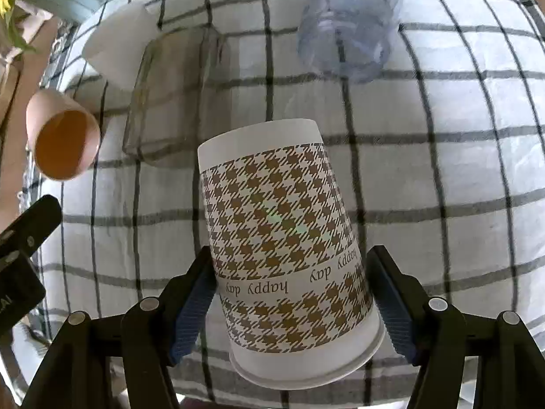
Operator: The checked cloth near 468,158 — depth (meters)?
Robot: About 0.167 m.
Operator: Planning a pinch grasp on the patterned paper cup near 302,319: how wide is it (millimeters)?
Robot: 50 mm, roughly.
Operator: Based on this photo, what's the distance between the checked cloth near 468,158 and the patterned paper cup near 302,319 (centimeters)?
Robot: Roughly 16.4 cm in a straight line.
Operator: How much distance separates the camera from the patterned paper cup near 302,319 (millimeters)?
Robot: It's about 78 mm away.
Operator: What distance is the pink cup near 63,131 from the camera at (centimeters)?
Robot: 19.5 cm, roughly.
